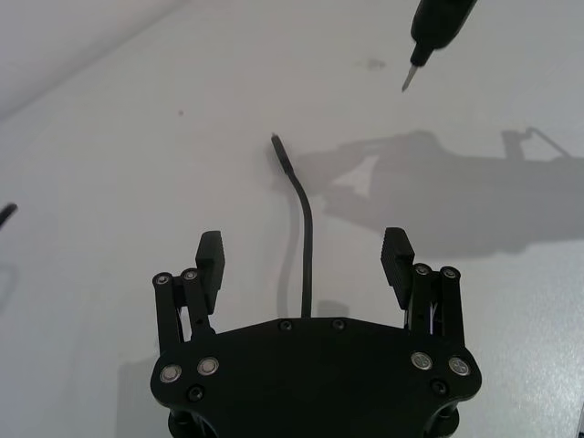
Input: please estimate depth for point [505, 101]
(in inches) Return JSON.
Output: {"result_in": 10.9}
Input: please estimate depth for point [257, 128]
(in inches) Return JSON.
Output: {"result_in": 11.9}
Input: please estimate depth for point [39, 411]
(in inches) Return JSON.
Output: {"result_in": 7.4}
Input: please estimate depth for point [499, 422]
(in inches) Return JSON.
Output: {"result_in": 6.1}
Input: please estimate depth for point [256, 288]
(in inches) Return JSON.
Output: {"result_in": 8.4}
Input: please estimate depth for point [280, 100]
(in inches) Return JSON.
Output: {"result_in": 12.6}
